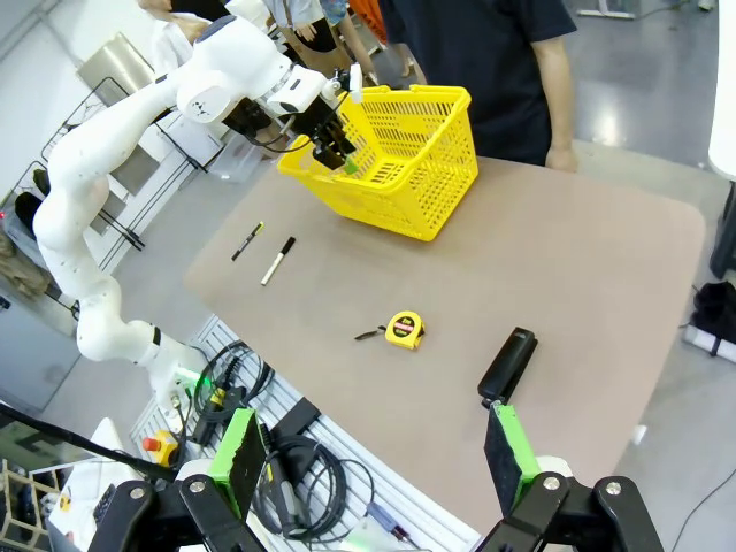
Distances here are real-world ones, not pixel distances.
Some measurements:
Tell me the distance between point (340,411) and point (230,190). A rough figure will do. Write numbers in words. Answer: Three hundred twenty-two centimetres
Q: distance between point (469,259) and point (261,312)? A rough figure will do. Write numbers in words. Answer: Forty-seven centimetres
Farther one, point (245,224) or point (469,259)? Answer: Point (245,224)
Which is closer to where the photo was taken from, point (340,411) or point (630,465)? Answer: Point (340,411)
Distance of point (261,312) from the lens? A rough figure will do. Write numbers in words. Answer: Ninety centimetres
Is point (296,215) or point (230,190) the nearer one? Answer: Point (296,215)
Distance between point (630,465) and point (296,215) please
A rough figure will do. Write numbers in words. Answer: One hundred thirty-one centimetres
